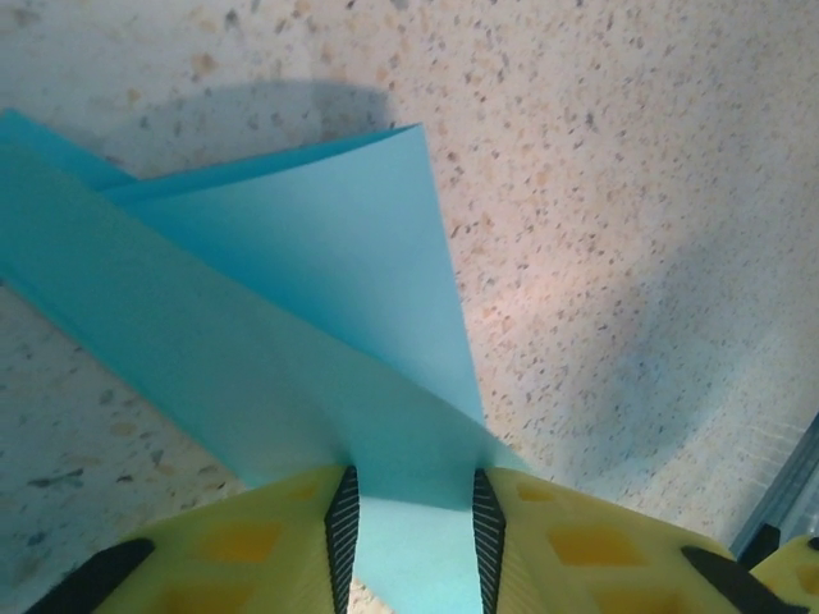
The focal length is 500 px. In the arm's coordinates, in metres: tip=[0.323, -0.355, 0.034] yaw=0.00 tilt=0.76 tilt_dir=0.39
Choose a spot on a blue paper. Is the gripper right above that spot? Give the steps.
Blue paper: pixel (274, 395)
Where the gripper would land: (362, 454)
Error right in the picture ~ -0.017 m
Error up in the picture ~ 0.017 m
Picture right, in the arm's axes = (cos(yaw), sin(yaw)) = (cos(0.00), sin(0.00)) = (1.000, 0.000)
Picture up, in the arm's axes = (-sin(yaw), cos(yaw)) = (0.000, 1.000)
Move = error right * picture right + error up * picture up = -0.017 * (1.000, 0.000) + 0.017 * (0.000, 1.000) = (-0.017, 0.017) m
Target = tip + move = (0.323, -0.355) + (-0.017, 0.017) = (0.306, -0.338) m
Length of the move = sqrt((-0.017)**2 + 0.017**2) = 0.024 m
Lined up (within 0.02 m)? 0.024 >= 0.02, so no
